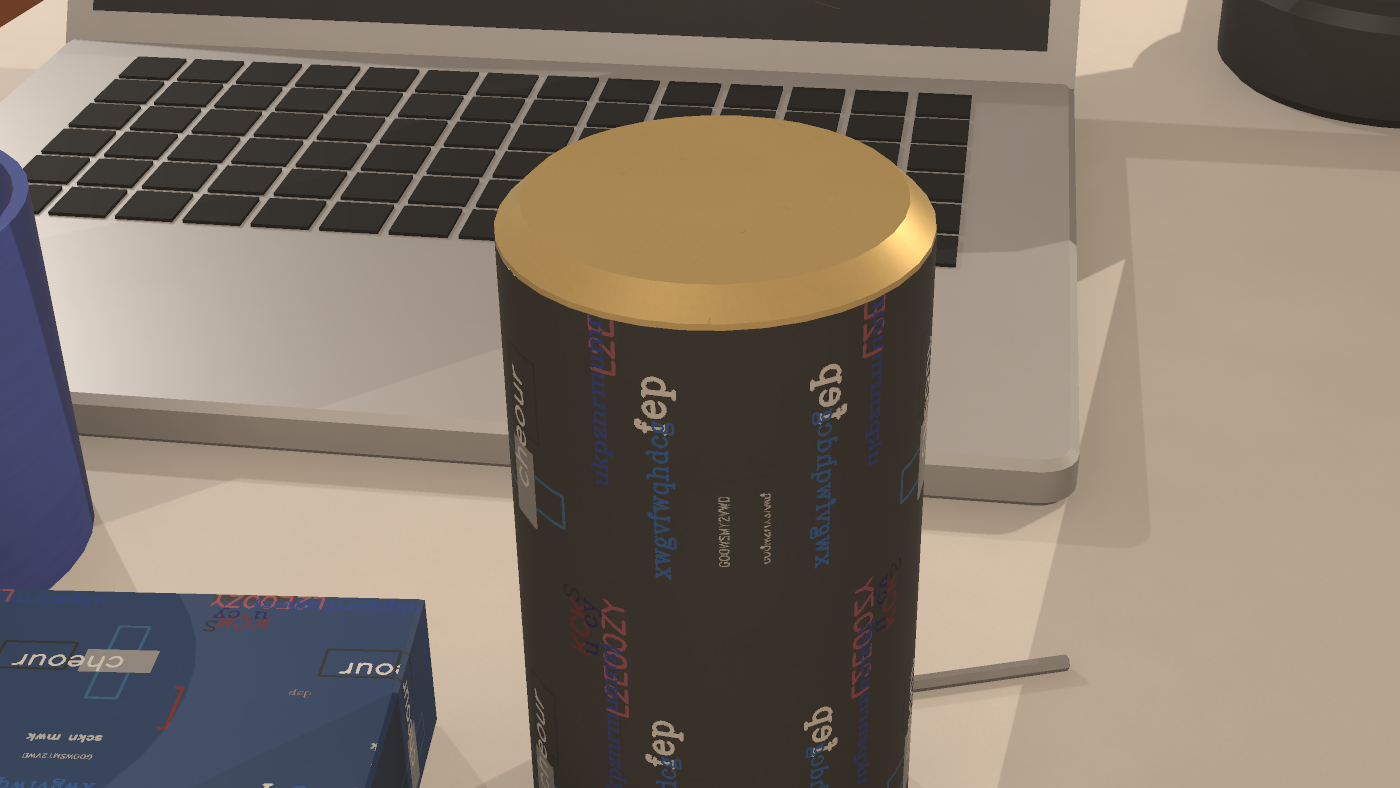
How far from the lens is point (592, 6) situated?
63.9cm

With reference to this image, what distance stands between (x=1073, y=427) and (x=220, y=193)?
0.817ft

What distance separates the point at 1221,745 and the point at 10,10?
119.12 inches

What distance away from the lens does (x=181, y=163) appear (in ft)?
1.892

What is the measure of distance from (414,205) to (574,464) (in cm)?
27.1

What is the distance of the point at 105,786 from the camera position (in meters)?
0.329

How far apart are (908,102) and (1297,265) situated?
0.424 feet

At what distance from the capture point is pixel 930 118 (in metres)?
0.597

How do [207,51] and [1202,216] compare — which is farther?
[207,51]

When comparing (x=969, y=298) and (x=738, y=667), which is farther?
(x=969, y=298)

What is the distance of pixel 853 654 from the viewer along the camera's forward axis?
1.033 feet

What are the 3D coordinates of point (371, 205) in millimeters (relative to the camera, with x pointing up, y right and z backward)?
(51, -89, -552)

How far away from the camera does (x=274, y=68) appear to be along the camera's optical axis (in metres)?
0.637

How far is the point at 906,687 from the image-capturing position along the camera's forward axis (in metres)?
0.336

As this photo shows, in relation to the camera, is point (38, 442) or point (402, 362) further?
point (402, 362)

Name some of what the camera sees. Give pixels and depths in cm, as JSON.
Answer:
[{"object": "laptop", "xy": [389, 145], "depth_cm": 58.5}]

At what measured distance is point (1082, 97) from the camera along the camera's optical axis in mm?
642

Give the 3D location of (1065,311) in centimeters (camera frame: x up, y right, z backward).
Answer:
(2.0, 8.9, -49.8)
